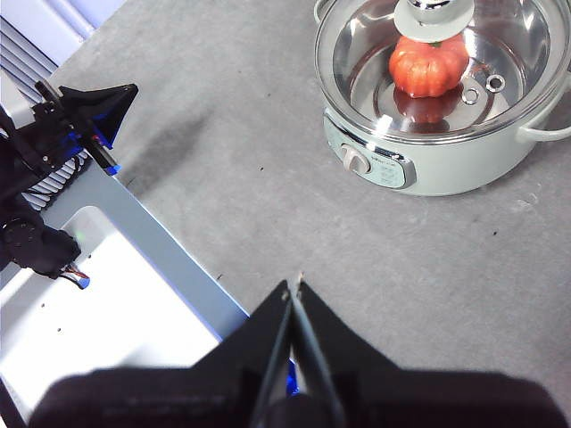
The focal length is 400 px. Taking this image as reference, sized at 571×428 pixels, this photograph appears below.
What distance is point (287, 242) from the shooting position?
1.660ft

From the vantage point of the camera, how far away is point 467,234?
452 millimetres

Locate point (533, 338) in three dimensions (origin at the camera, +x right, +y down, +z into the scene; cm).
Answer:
(23.8, 12.4, 39.8)

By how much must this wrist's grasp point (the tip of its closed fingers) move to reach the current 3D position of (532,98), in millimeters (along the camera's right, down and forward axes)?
(209, -126, 219)

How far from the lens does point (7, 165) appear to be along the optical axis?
415 mm

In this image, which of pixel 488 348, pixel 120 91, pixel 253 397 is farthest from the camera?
pixel 120 91

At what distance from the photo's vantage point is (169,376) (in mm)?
56

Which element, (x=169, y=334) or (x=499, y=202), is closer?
(x=499, y=202)

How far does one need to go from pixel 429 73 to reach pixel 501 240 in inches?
7.75

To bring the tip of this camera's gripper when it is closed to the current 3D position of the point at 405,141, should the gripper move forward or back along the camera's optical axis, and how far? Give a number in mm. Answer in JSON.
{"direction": "forward", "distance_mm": 235}

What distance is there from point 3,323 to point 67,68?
0.461 meters

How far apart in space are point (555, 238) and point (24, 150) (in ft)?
1.837

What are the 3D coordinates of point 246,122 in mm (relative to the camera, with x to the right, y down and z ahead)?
(-68, -133, 593)

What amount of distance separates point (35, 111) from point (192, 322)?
294 mm

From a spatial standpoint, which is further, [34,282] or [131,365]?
[34,282]

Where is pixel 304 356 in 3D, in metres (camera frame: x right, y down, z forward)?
(0.003, 0.036, 0.101)

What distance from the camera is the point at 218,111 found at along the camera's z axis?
2.017 feet

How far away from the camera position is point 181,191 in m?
0.577

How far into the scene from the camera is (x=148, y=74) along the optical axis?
68.4 centimetres

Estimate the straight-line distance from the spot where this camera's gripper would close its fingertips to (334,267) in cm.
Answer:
35.1

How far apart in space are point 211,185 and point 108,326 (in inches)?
9.00

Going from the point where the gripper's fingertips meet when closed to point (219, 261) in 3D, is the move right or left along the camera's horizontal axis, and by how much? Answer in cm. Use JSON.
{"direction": "left", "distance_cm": 9.5}

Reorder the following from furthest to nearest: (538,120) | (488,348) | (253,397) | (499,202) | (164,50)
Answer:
(164,50)
(499,202)
(488,348)
(538,120)
(253,397)

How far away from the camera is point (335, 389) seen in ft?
0.235

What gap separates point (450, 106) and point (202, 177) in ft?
1.113

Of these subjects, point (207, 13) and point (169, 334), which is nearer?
point (169, 334)

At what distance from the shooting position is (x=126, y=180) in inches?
24.02
